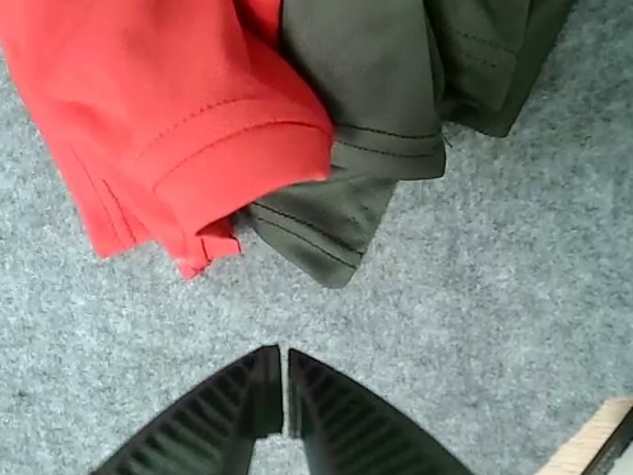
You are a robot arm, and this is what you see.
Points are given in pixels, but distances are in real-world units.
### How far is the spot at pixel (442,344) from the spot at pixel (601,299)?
around 59 mm

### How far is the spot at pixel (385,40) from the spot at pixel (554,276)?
around 109 mm

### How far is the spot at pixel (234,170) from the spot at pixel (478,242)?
around 103 mm

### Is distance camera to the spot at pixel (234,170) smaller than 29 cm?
yes

